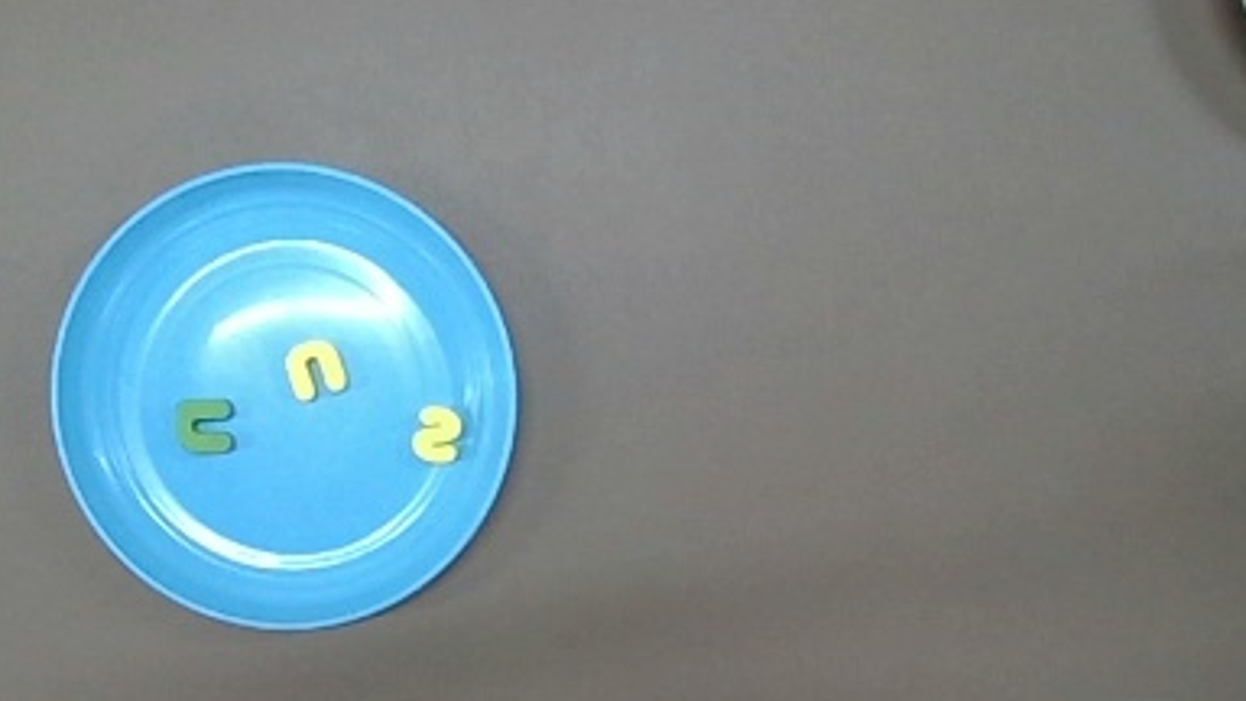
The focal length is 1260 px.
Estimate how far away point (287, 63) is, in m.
0.540
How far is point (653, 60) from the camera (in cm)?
54.3
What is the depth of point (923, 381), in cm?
56.1
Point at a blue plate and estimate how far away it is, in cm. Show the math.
Location: (283, 352)
Opposite edges: (285, 163), (285, 627)
Span in pixels = 627 - 163 = 464 px
True span ≈ 19.8 cm
Distance = focal length * true span / span in pixels = 1260 * 19.8 / 464 = 53.8 cm
